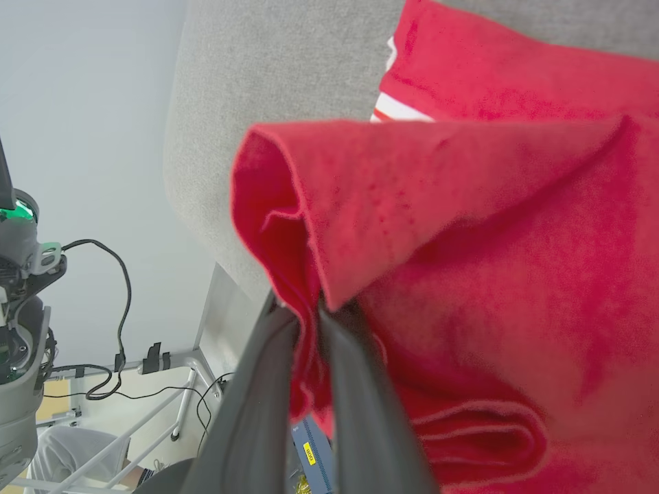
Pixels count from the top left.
Query: For this image, determine the depth of the point at <338, 46>.
Result: 21.4 centimetres
Query: At what distance from the camera does the point at <625, 182> appear?
Result: 10.9 centimetres
Query: What's the z-distance of the point at <221, 64> from the camera?
Result: 33.3 centimetres
